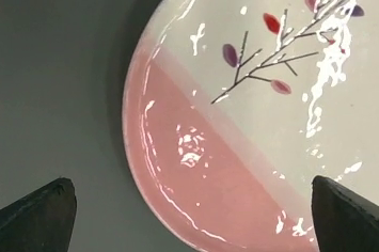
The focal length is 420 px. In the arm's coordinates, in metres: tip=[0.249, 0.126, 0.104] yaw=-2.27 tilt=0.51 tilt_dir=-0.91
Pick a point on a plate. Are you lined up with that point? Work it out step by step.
Plate: at (301, 92)
Going straight down, the gripper lands at: (175, 115)
Gap right in the image ≈ 0.070 m
Gap up in the image ≈ 0.010 m
Image right, in the arm's axes = (cos(yaw), sin(yaw)) = (cos(-2.27), sin(-2.27)) = (-0.644, -0.765)
Image up, in the arm's axes = (-sin(yaw), cos(yaw)) = (0.765, -0.644)
Move = gap right * image right + gap up * image up = 0.070 * (-0.644, -0.765) + 0.010 * (0.765, -0.644) = (-0.037, -0.060) m
Goal = tip + move = (0.249, 0.126) + (-0.037, -0.060) = (0.212, 0.066) m
Distance to move = sqrt((-0.037)^2 + (-0.060)^2) = 0.070 m
Lined up (within 0.02 m)? 0.070 >= 0.02, so no
